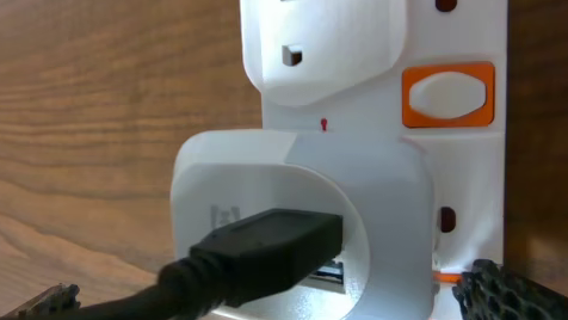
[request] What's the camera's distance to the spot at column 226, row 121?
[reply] Close to 162 mm.
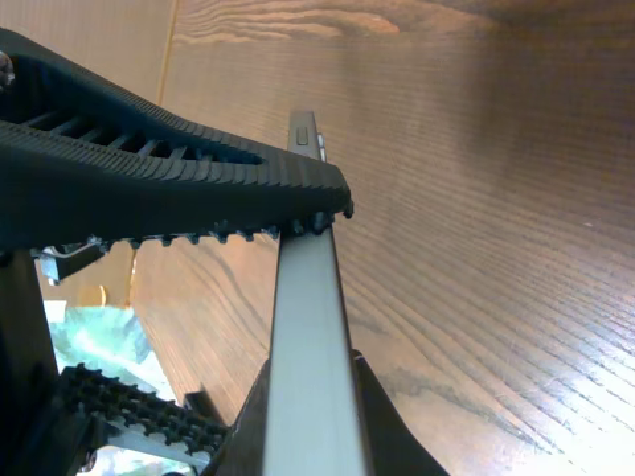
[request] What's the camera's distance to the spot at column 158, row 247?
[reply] Close to 650 mm.
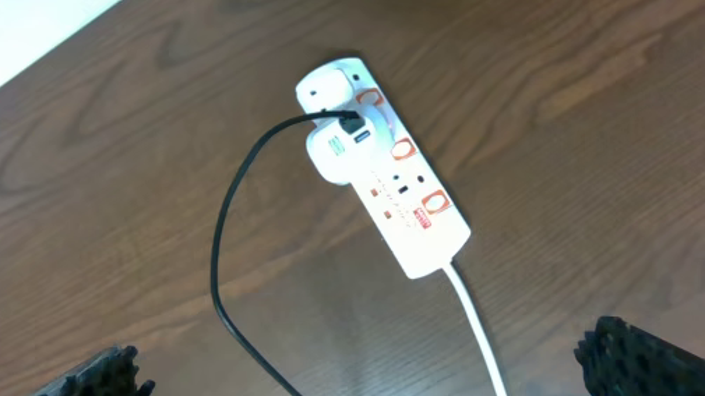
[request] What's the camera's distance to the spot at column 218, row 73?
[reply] Close to 461 mm.
